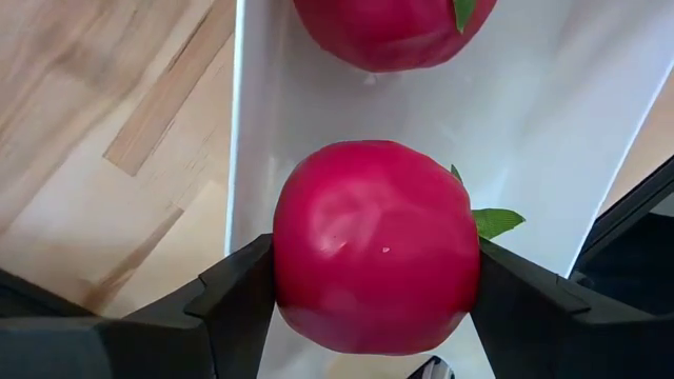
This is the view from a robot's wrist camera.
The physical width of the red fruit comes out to 5.3 centimeters.
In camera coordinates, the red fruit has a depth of 8.0 centimeters.
